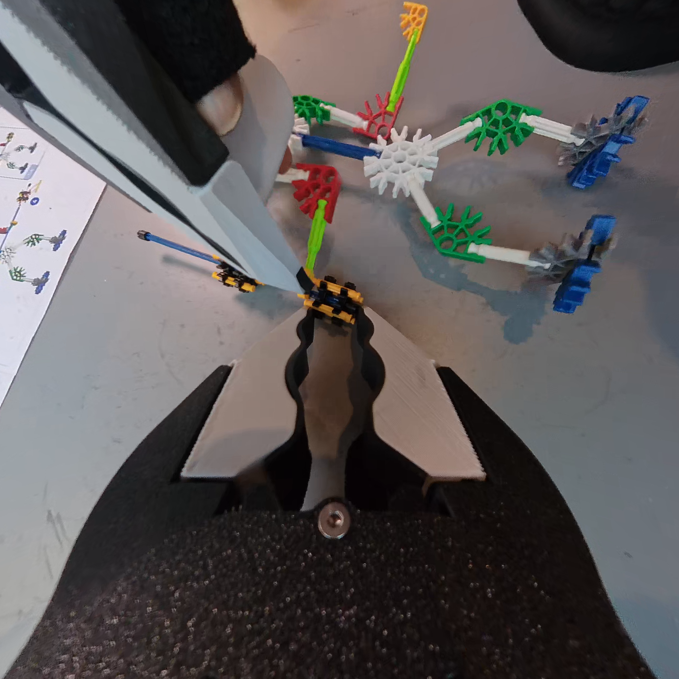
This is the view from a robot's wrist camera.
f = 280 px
depth difference (the yellow fan connector at (415, 20) farther than the surface at (307, 378)) (mm) ... 53
depth difference (the surface at (356, 388) farther than the surface at (237, 164)) (mm) ... 65
depth difference (the surface at (75, 331) farther than the surface at (190, 430)) (mm) ... 101
depth difference (the surface at (340, 240) farther than the grey table at (527, 396)) (mm) ... 34
the surface at (18, 598) depth (mm) ... 138
d(the surface at (307, 378), the grey table at (527, 396)) (mm) ... 107
